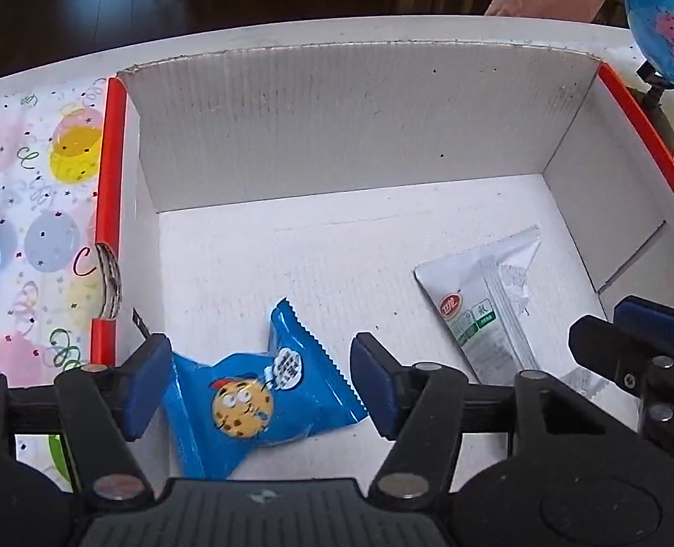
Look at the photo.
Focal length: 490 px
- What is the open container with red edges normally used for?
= Holding or carrying items
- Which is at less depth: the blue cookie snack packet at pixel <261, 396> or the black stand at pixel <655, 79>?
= blue cookie snack packet
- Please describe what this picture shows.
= A black gripper is positioned over an open white cardboard box with red edges, which contains a blue packet with a cookie character and a white packet, beside a cloth printed with balloons.
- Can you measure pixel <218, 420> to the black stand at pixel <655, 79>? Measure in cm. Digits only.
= 40.8
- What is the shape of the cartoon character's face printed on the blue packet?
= The character's face is roughly round.
